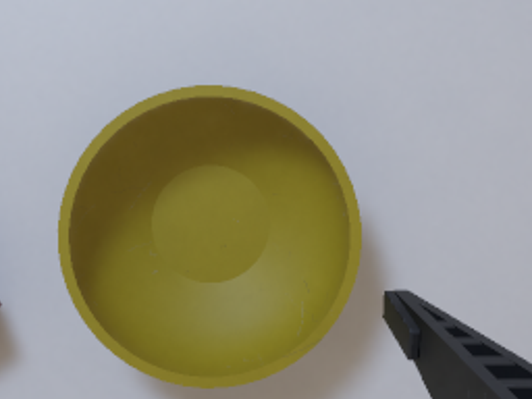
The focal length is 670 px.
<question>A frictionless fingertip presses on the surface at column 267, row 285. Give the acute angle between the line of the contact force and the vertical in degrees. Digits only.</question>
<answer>29</answer>
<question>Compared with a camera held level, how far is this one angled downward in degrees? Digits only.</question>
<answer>83</answer>
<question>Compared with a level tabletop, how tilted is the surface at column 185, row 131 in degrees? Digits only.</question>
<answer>37</answer>
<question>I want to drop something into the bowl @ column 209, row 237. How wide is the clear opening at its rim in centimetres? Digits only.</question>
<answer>8.4</answer>
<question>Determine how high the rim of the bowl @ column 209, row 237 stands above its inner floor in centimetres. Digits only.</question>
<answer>2.7</answer>
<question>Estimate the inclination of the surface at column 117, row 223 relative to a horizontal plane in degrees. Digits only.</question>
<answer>34</answer>
